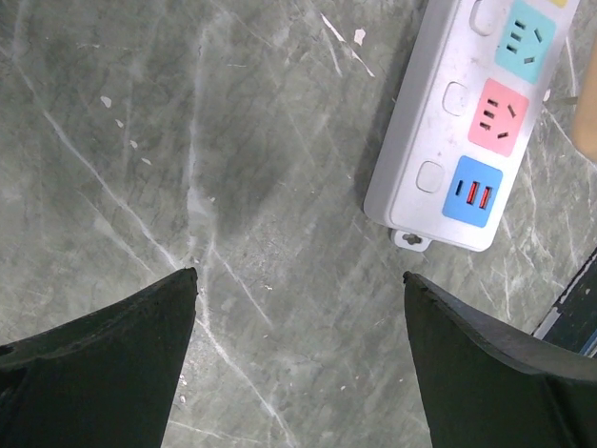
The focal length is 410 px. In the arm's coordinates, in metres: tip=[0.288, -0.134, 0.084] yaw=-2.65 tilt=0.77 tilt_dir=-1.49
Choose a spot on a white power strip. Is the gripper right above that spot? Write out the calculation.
White power strip: at (489, 43)
Going straight down, the gripper lands at: (253, 237)
Offset right in the image ≈ 0.118 m
Offset up in the image ≈ 0.101 m
Image right, in the arm's axes = (cos(yaw), sin(yaw)) = (cos(-2.65), sin(-2.65)) = (-0.882, -0.472)
Image up, in the arm's axes = (-sin(yaw), cos(yaw)) = (0.472, -0.882)
Move = offset right * image right + offset up * image up = 0.118 * (-0.882, -0.472) + 0.101 * (0.472, -0.882) = (-0.056, -0.145) m
New position = tip + move = (0.288, -0.134) + (-0.056, -0.145) = (0.232, -0.279) m
Length of the move = sqrt((-0.056)^2 + (-0.145)^2) = 0.155 m
Lined up (within 0.02 m)? 0.155 >= 0.02, so no
